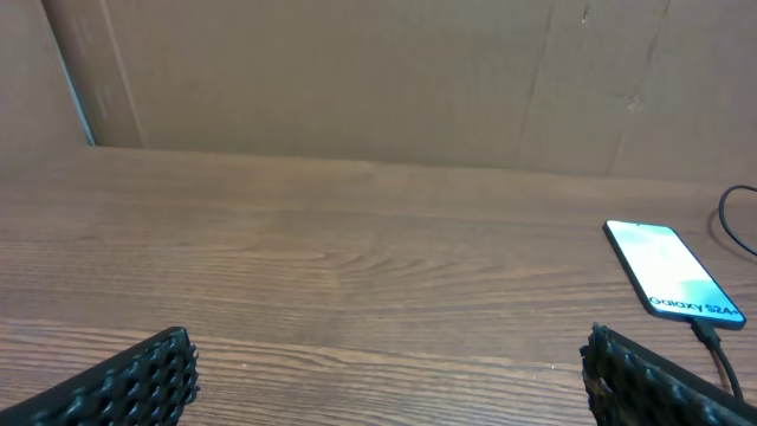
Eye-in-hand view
The horizontal offset in the image from the tool tip to the phone is 11.0 inches right.
The depth at the phone is 13.9 inches.
